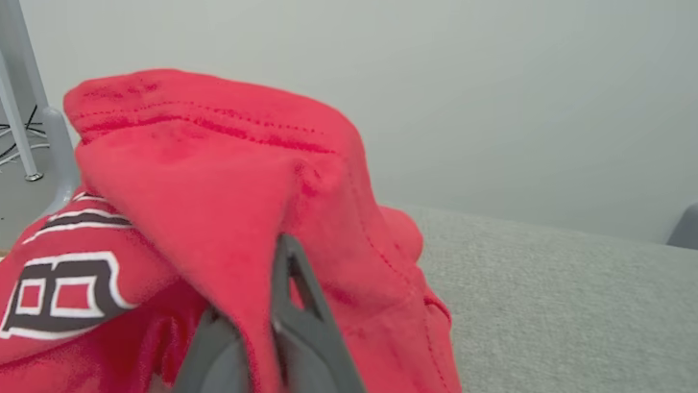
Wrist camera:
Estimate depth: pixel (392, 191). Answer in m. Around 0.718 m
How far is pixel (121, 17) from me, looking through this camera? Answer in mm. Around 655 mm
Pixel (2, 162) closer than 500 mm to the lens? No
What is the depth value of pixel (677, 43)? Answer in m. Around 0.556 m
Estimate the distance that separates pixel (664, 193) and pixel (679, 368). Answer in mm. Around 465 mm
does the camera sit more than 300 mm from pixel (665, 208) Yes
